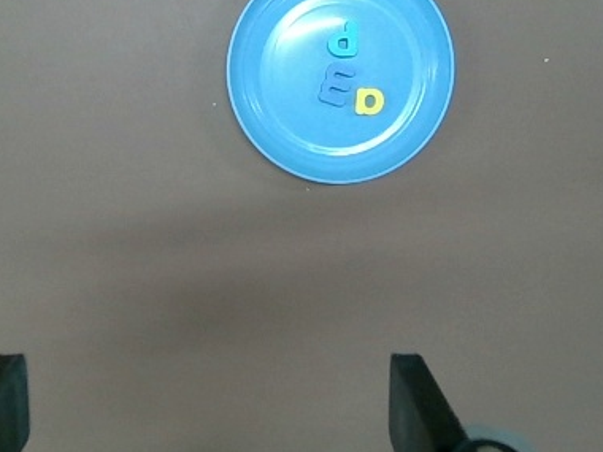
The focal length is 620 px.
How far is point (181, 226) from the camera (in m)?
0.567
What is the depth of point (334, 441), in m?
0.592
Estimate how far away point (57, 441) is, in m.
0.587
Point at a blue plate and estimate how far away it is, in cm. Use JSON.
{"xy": [341, 61], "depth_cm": 54.8}
